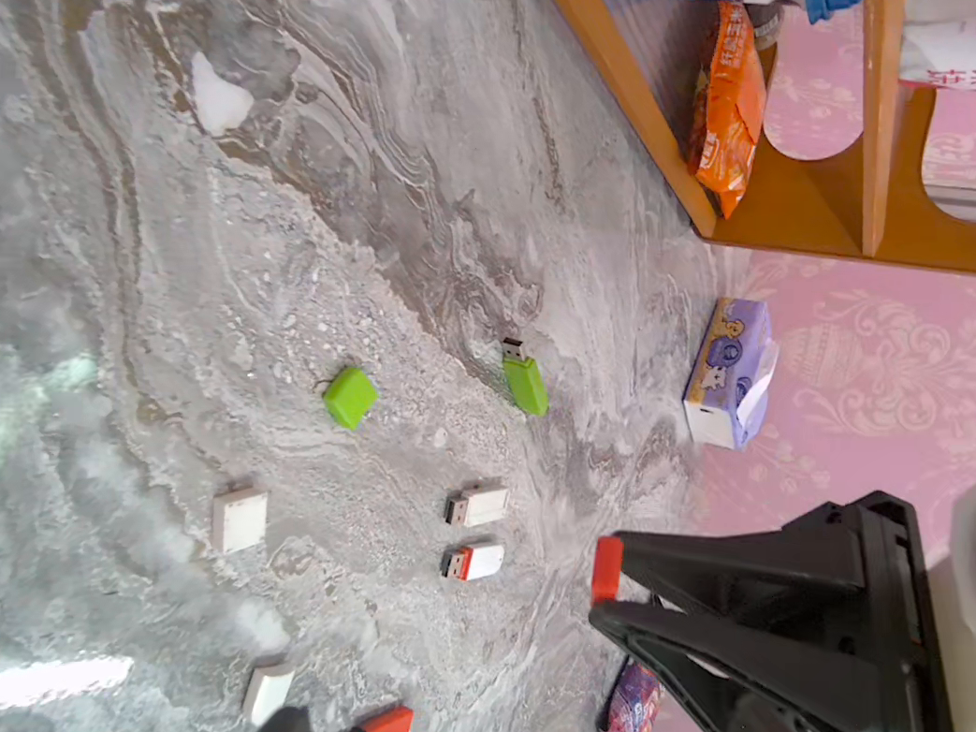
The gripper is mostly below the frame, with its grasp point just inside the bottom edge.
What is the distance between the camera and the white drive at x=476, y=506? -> roughly 34.9 centimeters
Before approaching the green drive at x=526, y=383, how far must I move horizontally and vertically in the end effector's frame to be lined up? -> right: 0.2 centimeters, down: 7.7 centimeters
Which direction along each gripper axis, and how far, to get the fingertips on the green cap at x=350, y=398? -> left: 6.9 centimeters, down: 3.3 centimeters, forward: 15.7 centimeters
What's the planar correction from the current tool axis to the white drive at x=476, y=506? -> left: 2.6 centimeters, down: 13.1 centimeters
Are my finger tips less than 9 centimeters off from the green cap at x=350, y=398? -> nope
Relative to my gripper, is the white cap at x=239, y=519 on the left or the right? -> left
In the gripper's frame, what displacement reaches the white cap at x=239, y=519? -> left: 9.8 centimeters, down: 5.2 centimeters, forward: 11.1 centimeters
